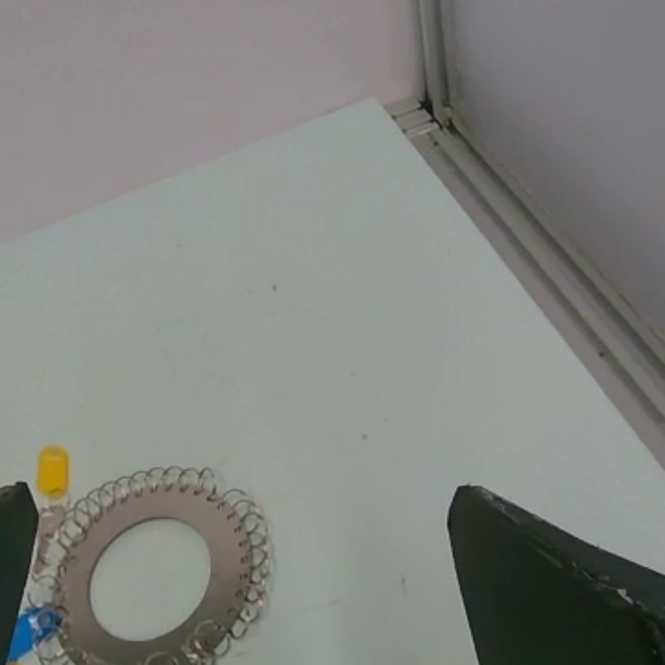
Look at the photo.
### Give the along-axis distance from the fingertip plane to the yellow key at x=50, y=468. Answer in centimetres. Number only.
22.6

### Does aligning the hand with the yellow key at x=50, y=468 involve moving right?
No.

